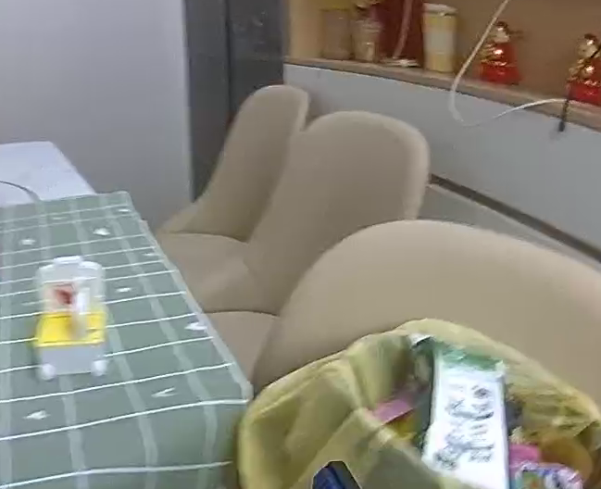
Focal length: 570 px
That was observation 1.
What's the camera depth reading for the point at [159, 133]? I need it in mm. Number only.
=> 2344
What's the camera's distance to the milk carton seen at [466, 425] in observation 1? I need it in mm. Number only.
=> 315
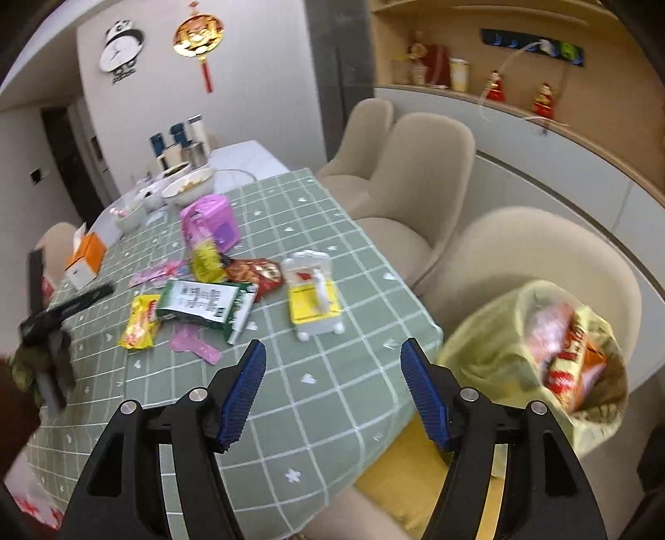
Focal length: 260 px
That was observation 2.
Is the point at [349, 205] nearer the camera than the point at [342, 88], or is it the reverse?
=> point at [349, 205]
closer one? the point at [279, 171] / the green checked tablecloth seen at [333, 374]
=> green checked tablecloth seen at [333, 374]
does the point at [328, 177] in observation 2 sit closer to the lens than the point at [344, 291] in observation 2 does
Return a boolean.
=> False
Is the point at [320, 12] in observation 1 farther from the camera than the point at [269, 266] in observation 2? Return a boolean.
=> True
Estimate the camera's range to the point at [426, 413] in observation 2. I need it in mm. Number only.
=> 77
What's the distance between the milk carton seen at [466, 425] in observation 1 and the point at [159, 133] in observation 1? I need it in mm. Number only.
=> 2215
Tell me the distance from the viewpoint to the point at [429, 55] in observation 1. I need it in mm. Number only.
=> 1399
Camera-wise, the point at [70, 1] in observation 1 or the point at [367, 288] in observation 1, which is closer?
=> point at [367, 288] in observation 1
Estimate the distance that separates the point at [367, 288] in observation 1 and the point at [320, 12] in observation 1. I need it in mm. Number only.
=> 1305
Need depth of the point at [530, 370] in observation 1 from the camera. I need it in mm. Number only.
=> 393
